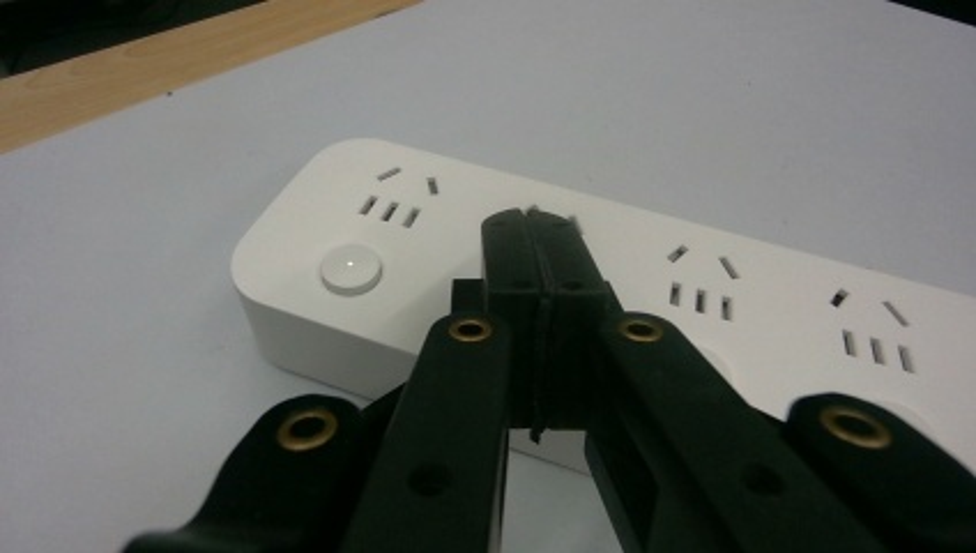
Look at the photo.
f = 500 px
Query: Could you tell me the width of the round button (m)? Digits only.
Result: 0.015
Query: Estimate depth: the white power strip. (Unit: m) Digits only.
Result: 0.125
Query: Quick check: how far is the white power strip at pixel x=809, y=326 from the round button at pixel x=351, y=270 (m)? Digits only.
Result: 0.116
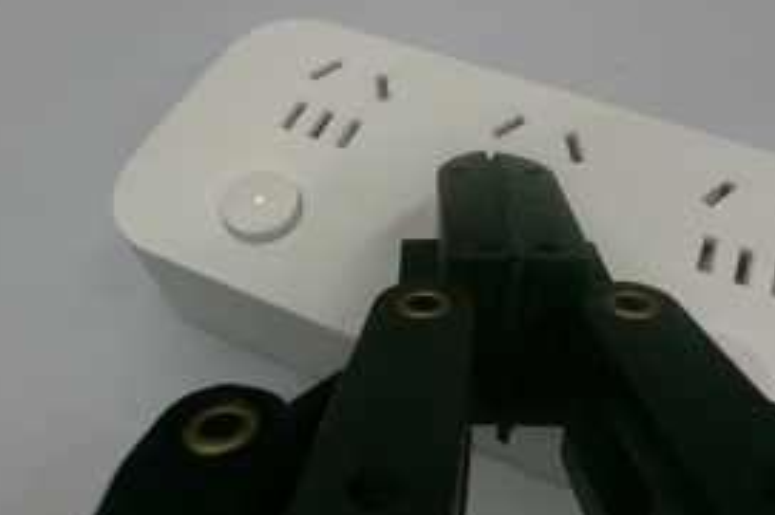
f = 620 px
Query: Estimate depth: the round button. (Unit: m) Digits only.
Result: 0.117
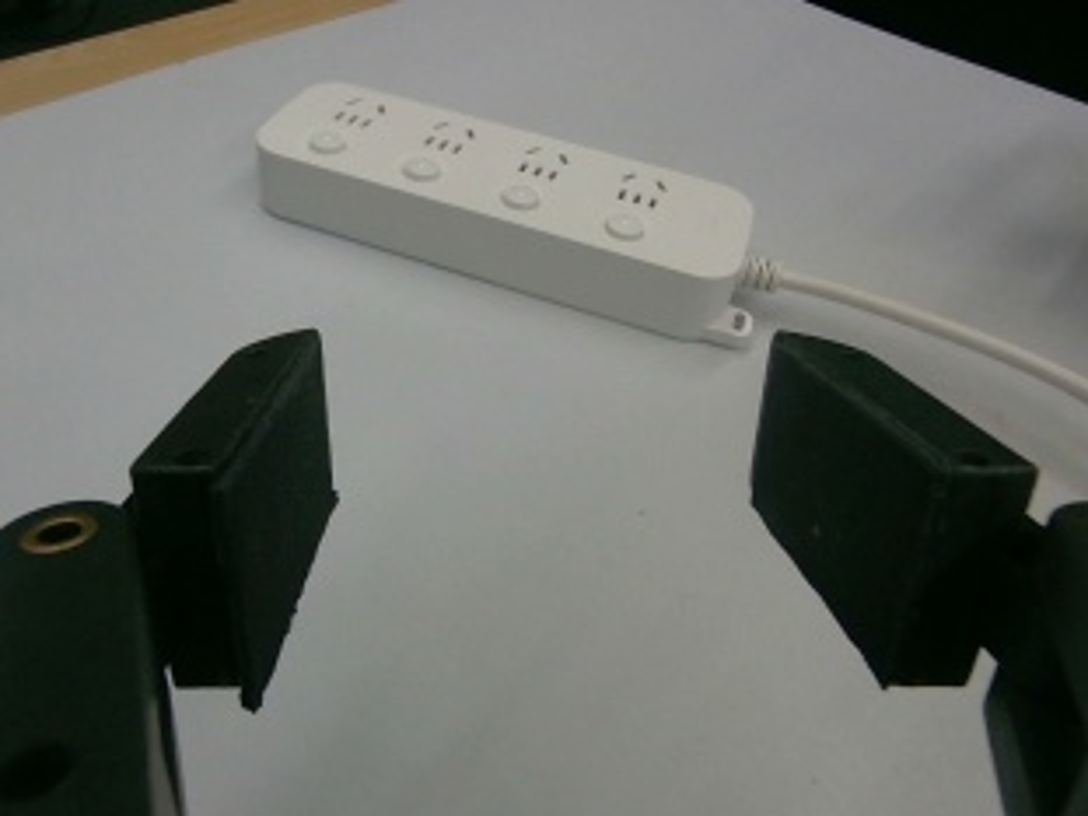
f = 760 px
Query: Estimate depth: the round button at pixel x=519, y=197. (Unit: m) Digits only.
Result: 0.297
